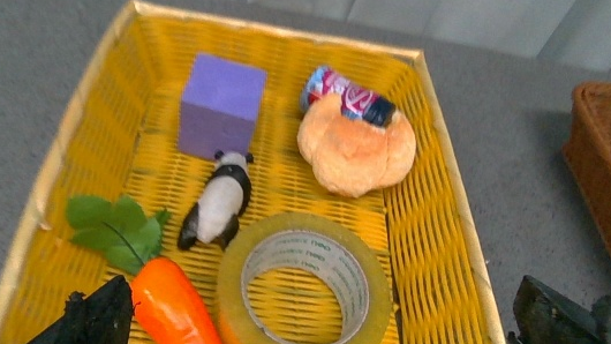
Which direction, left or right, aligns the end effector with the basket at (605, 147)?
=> right
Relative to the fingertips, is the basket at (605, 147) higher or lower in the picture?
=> higher
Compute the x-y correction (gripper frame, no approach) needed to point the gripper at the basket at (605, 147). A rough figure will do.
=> 29 centimeters right and 9 centimeters down
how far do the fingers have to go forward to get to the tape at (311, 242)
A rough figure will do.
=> 19 centimeters
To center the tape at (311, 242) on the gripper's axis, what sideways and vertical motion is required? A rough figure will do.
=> 1 centimeter right and 11 centimeters down
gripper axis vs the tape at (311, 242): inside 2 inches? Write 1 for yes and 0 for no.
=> 0
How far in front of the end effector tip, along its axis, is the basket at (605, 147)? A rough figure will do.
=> 30 centimeters
